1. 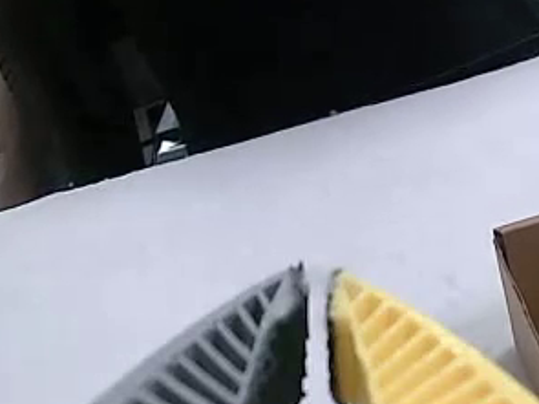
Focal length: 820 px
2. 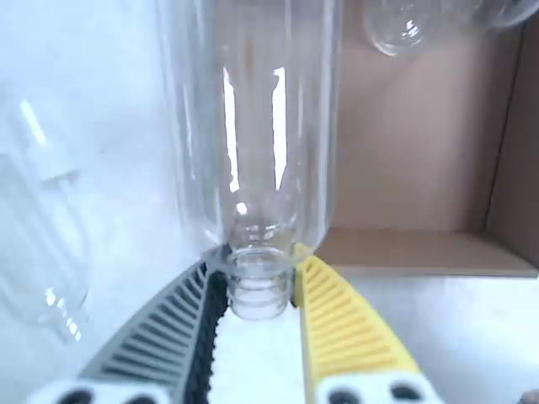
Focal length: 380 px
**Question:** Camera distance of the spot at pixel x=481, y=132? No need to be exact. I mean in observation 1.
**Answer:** 45 cm.

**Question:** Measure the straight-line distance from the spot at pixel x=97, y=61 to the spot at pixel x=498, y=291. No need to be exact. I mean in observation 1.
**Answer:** 207 cm.

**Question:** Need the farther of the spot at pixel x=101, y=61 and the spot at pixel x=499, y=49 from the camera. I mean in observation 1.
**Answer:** The spot at pixel x=101, y=61.

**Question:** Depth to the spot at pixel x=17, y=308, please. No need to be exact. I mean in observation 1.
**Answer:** 45 cm.

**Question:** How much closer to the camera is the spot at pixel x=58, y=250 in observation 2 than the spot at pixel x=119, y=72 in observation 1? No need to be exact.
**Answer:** 208 cm.

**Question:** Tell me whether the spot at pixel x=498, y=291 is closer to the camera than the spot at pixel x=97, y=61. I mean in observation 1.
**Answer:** Yes.

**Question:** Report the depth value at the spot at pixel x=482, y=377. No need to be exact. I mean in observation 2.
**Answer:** 27 cm.

